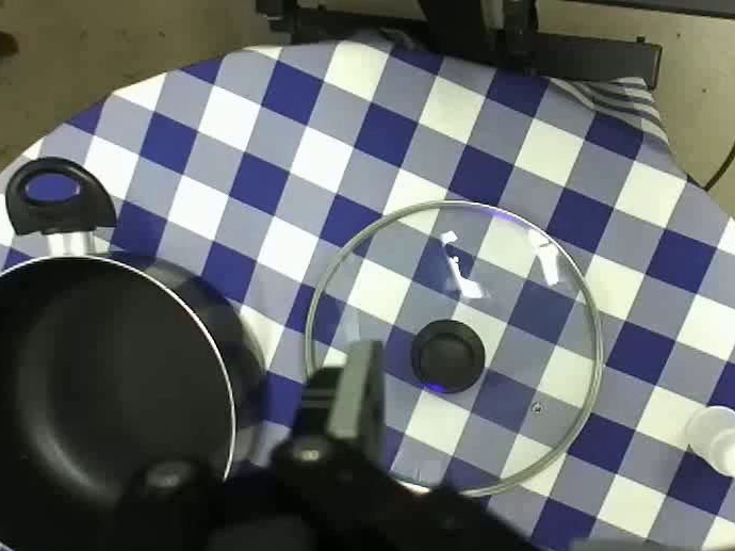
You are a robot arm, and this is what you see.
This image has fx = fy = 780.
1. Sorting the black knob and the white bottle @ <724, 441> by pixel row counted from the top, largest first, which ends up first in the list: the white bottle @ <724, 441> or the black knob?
the white bottle
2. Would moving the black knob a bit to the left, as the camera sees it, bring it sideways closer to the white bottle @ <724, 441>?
no
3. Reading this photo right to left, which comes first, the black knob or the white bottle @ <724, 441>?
the white bottle
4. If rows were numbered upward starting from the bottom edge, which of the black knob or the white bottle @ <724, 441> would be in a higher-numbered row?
the black knob
